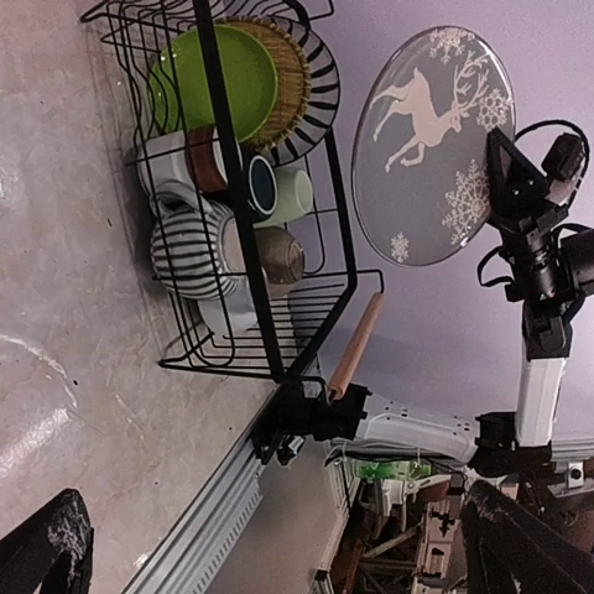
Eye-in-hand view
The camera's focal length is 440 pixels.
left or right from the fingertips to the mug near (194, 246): Left
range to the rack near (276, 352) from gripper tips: 289 mm
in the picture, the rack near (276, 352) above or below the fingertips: Above
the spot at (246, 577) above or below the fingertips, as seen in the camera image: Below
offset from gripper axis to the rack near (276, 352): Right: 7 mm, down: 124 mm
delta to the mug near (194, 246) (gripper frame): Left: 68 mm, down: 46 mm, forward: 318 mm
